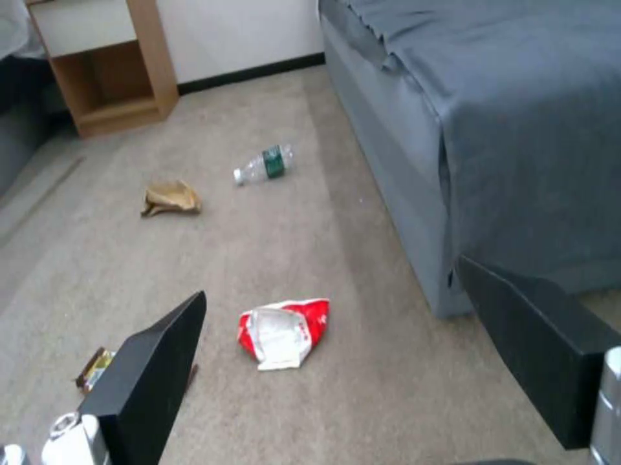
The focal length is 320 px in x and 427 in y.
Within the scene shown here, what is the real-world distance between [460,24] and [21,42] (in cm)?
149.1

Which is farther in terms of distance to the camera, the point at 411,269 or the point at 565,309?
the point at 411,269

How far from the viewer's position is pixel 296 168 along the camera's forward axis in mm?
949

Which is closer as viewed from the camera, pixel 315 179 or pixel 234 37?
pixel 315 179

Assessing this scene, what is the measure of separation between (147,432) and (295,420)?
397 mm

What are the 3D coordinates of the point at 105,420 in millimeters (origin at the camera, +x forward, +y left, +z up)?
(70, 46, -32)

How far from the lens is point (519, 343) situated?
0.10 meters

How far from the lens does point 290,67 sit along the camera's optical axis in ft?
5.59

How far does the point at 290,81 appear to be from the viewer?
5.182ft

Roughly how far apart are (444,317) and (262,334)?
296 millimetres

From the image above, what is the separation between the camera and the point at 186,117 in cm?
143.1

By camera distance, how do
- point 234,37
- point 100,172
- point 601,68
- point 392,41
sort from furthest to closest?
1. point 234,37
2. point 100,172
3. point 392,41
4. point 601,68

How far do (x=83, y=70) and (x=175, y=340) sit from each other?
5.949ft

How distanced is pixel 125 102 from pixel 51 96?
1.575 feet

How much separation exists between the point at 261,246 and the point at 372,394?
1.193 ft

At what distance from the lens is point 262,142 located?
44.02 inches

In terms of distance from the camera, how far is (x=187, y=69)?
164.9cm

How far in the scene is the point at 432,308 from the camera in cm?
52.3

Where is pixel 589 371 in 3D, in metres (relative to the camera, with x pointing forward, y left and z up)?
(0.074, -0.065, -0.025)

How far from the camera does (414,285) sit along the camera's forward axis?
0.58 m

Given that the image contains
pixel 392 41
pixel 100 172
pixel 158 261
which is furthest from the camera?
pixel 100 172

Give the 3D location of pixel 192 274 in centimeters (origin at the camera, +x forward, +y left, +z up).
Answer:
(68.7, 25.7, -7.3)

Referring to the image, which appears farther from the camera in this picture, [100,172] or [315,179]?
[100,172]
